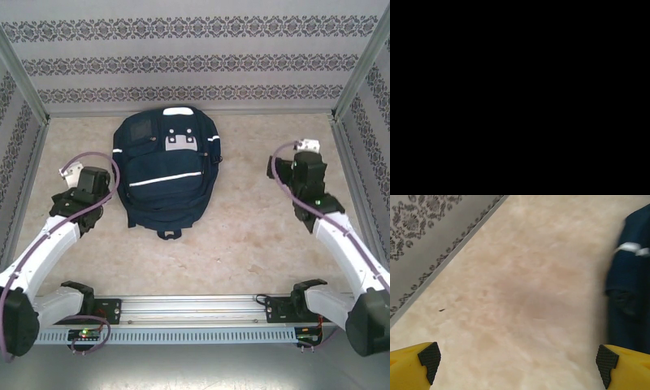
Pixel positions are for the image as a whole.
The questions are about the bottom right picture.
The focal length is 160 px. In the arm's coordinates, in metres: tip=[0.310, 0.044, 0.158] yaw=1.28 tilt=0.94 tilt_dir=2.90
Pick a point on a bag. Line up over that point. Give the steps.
Bag: pixel (629, 280)
Going straight down, the gripper lands at: (525, 366)
Gap right in the image ≈ 0.151 m
Gap up in the image ≈ 0.109 m
Image right, in the arm's axes = (cos(yaw), sin(yaw)) = (cos(1.28), sin(1.28)) = (0.287, 0.958)
Image up, in the arm's axes = (-sin(yaw), cos(yaw)) = (-0.958, 0.287)
Move = gap right · image right + gap up · image up = 0.151 · (0.287, 0.958) + 0.109 · (-0.958, 0.287) = (-0.061, 0.176) m
New position = tip + move = (0.310, 0.044) + (-0.061, 0.176) = (0.249, 0.220) m
Length of the move = √((-0.061)² + 0.176²) = 0.186 m
Lined up to begin with (within 0.02 m)? 0.186 ≥ 0.02, so no
